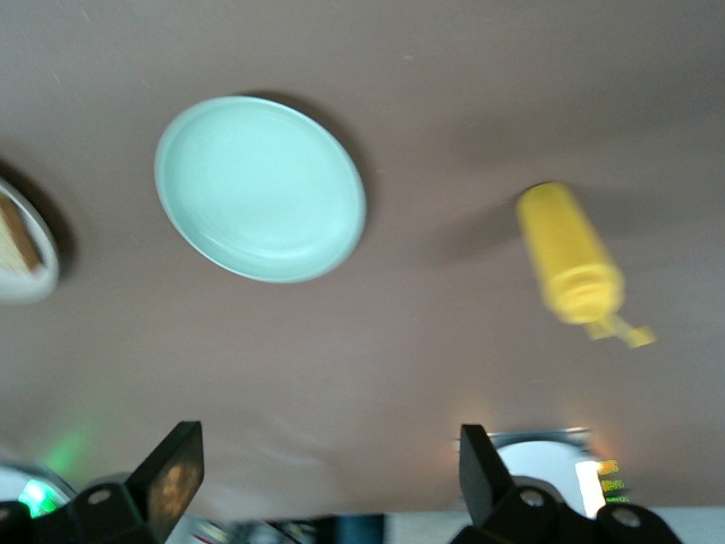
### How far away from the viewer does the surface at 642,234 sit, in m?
0.435 m.

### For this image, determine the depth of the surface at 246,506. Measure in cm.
It's 90.8 cm away.

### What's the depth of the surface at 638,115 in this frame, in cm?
Estimated at 36.6 cm.

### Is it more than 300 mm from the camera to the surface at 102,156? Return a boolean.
True

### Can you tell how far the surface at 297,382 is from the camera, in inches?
About 25.1 in.

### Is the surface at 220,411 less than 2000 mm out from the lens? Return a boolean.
True

